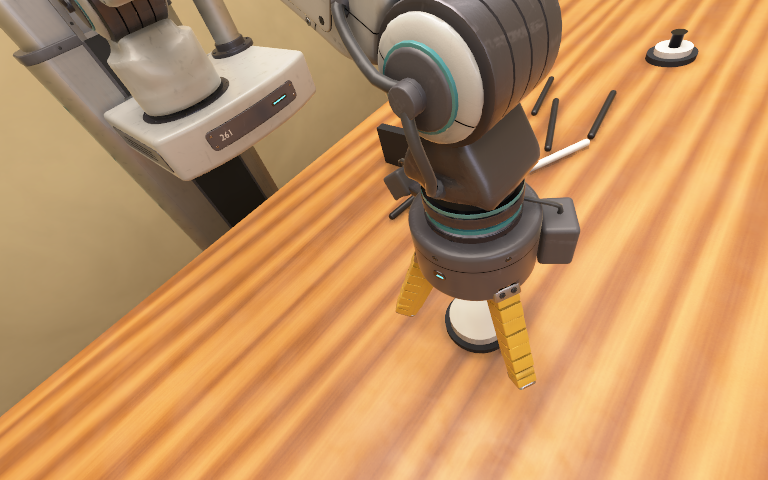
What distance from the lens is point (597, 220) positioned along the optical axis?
17.26 inches

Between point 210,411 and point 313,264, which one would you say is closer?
point 210,411

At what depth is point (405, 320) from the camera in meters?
0.406

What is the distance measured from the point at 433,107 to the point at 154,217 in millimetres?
1663

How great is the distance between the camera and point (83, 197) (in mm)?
1269

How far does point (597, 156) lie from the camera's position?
512mm

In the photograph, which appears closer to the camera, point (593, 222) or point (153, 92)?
point (593, 222)

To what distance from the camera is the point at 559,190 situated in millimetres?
485

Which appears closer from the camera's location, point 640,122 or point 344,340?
point 344,340

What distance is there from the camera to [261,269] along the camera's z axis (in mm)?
514

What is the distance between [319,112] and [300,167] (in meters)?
0.319

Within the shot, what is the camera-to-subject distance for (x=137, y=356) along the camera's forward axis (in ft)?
1.506

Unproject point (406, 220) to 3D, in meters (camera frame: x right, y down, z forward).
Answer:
(0.033, -0.029, 0.513)

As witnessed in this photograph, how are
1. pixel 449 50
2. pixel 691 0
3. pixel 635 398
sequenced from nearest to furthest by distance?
pixel 449 50 < pixel 635 398 < pixel 691 0

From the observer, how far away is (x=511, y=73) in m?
0.135

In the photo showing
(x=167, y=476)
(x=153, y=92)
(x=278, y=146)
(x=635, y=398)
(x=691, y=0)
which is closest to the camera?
(x=635, y=398)

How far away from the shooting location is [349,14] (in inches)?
6.37

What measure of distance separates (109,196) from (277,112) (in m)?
1.127

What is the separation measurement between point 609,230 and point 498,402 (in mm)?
255

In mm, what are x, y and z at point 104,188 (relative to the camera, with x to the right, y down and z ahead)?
(-1053, -194, 1306)

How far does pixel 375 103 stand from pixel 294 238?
188.6 centimetres

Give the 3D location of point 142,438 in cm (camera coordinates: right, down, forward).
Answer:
(-26.7, 21.9, 38.3)

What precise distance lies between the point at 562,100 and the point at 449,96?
60.2 centimetres
